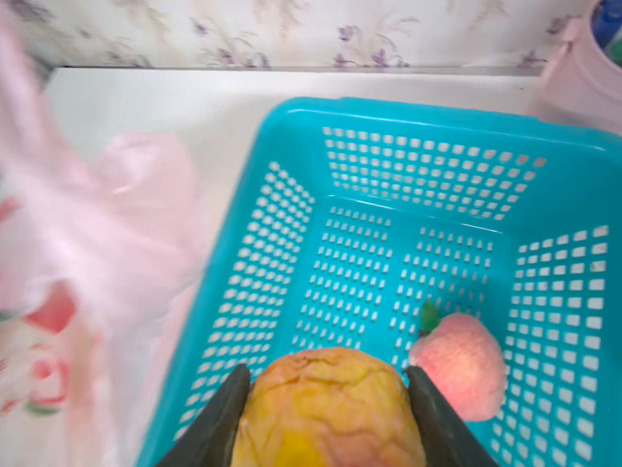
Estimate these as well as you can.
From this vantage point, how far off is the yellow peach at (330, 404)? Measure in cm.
I'd say 7.0 cm.
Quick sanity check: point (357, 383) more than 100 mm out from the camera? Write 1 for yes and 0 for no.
0
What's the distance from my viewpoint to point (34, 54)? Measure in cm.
Its depth is about 52.6 cm.
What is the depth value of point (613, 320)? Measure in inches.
Its depth is about 5.2 in.
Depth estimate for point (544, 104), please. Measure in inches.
About 8.1 in from the camera.
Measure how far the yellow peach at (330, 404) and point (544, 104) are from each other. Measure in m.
They're about 0.274 m apart.
